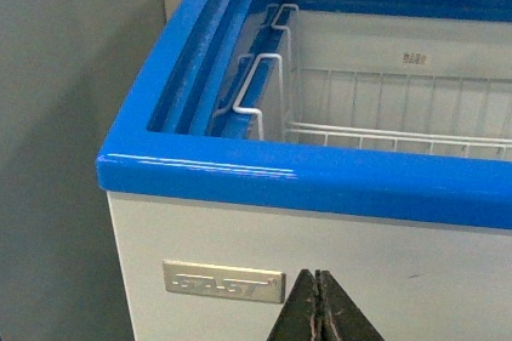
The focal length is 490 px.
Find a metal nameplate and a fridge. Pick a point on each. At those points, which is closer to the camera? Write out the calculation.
Metal nameplate: pixel (249, 284), depth ≈ 28.8 cm
Fridge: pixel (408, 114), depth ≈ 77.4 cm
Compare the depths: 28.8 < 77.4
Closer: metal nameplate
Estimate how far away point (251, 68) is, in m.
0.453
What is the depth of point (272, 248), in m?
0.271
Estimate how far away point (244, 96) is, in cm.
40.5
